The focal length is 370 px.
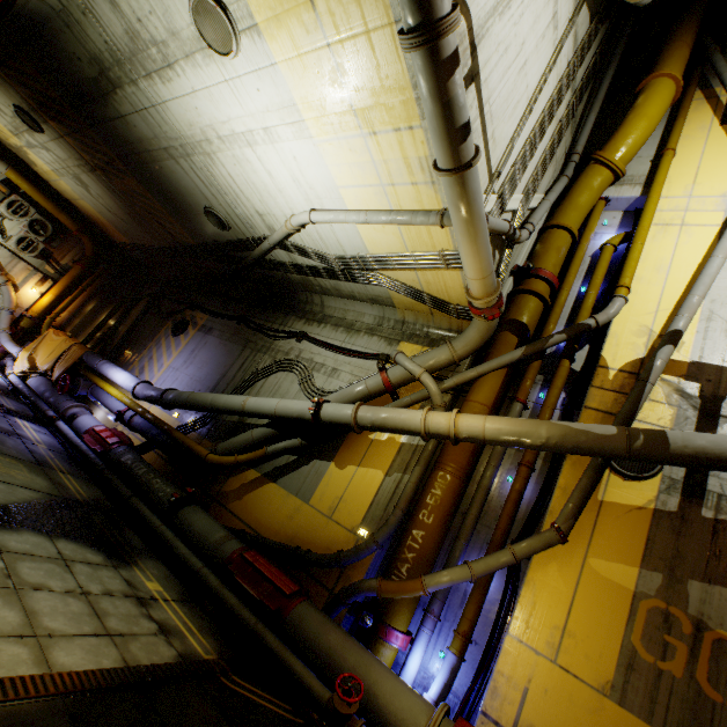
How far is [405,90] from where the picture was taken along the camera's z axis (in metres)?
4.90

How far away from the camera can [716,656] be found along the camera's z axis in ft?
15.4

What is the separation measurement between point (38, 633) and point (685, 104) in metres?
15.9

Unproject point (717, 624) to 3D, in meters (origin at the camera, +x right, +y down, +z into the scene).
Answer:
(4.62, 3.41, 4.83)

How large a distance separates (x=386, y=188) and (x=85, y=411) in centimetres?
1143

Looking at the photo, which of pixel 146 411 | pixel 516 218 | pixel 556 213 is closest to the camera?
pixel 516 218

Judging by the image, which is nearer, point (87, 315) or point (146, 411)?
point (146, 411)

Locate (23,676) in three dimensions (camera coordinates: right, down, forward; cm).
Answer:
(-269, 248, 293)

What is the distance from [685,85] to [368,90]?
1083cm

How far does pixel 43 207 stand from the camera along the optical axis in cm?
1553

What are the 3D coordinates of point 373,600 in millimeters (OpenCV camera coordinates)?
(169, 4092, 6391)

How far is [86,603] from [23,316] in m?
16.5

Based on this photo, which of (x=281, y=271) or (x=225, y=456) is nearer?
(x=225, y=456)

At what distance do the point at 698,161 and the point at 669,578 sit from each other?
31.4 feet

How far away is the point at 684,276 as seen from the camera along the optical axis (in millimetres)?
7565

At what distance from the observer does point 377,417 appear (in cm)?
713

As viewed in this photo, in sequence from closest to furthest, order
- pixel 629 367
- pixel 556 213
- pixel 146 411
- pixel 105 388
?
1. pixel 629 367
2. pixel 556 213
3. pixel 146 411
4. pixel 105 388

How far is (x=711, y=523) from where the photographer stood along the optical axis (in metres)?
5.39

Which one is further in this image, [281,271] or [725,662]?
[281,271]

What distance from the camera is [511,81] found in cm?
654

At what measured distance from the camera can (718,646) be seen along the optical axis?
186 inches

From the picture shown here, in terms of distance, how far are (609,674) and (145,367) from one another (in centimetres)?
1480

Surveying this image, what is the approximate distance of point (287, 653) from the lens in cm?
512
